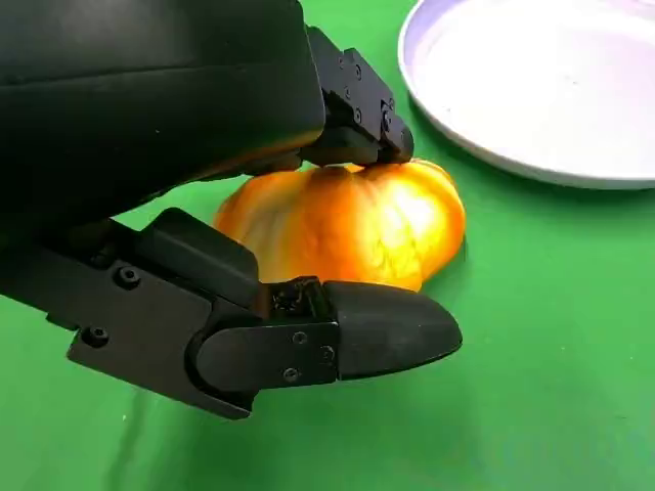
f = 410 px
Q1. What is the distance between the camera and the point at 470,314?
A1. 0.164 m.

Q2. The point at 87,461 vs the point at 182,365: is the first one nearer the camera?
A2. No.

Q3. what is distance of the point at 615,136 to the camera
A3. 0.196 m.

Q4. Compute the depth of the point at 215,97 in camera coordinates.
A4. 0.067 m.

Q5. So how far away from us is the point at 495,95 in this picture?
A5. 0.223 m.

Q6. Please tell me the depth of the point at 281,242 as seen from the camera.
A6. 0.146 m.

